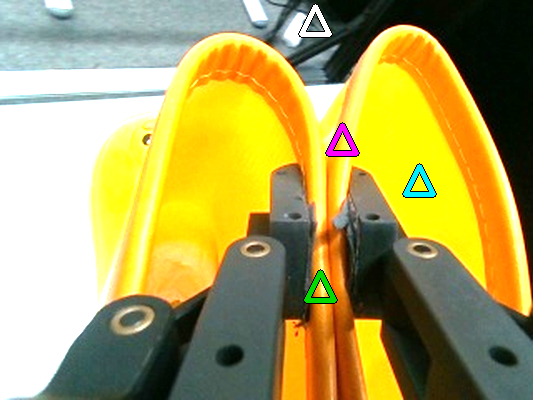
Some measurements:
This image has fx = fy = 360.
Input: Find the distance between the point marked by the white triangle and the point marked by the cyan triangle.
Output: about 1828mm
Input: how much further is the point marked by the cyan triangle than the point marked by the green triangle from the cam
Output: about 99mm
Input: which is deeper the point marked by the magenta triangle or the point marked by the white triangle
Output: the point marked by the white triangle
